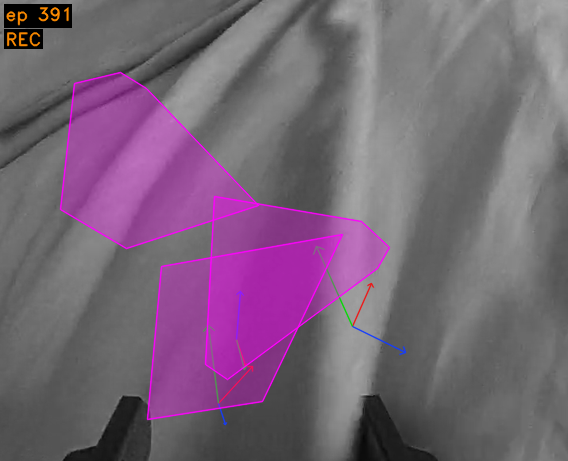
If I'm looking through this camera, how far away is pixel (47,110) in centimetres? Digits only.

36.2

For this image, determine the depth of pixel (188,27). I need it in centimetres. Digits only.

31.2

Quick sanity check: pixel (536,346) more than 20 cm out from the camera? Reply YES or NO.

NO

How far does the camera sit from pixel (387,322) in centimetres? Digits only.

12.1

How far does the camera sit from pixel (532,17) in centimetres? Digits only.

14.6

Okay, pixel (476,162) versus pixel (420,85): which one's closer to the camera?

pixel (476,162)

